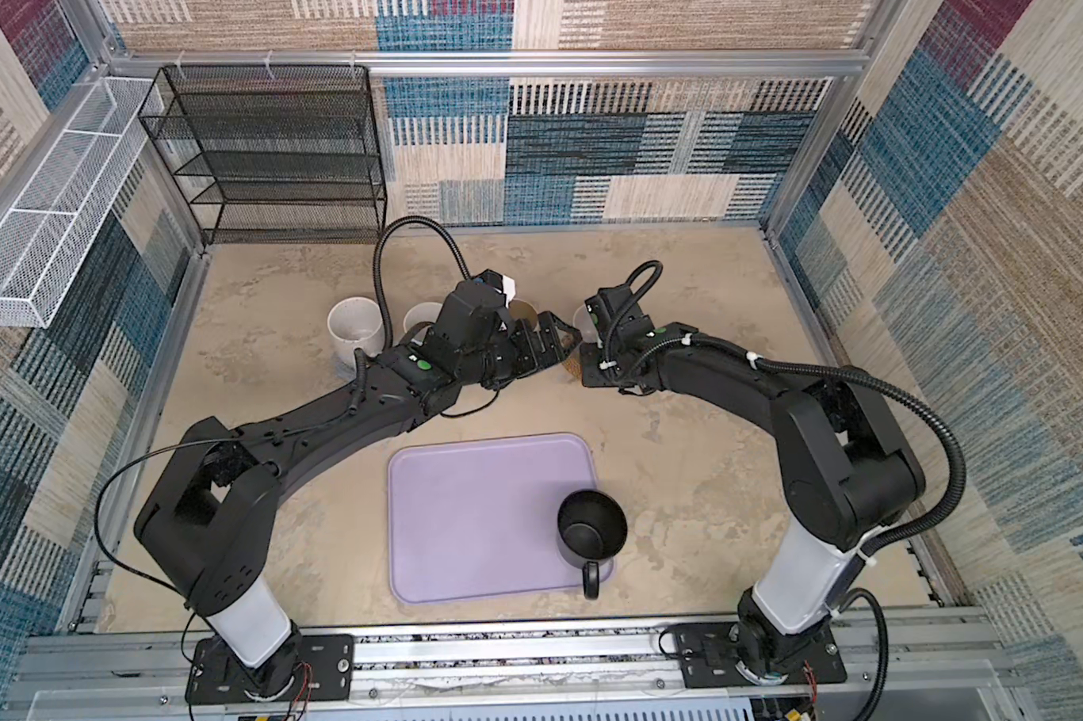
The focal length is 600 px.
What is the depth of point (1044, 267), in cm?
68.3
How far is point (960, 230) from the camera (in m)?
0.797
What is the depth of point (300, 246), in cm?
121.1
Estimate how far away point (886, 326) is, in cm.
94.5
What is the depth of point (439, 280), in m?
1.145
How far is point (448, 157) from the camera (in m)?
1.138
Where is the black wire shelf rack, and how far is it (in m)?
(257, 154), 1.115 m
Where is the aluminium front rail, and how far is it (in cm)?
(575, 671), 74.9 cm
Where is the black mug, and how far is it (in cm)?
(592, 525), 83.8 cm
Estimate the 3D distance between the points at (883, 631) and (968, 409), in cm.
31.0
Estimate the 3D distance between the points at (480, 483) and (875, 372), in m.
0.667
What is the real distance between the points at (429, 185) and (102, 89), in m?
0.560
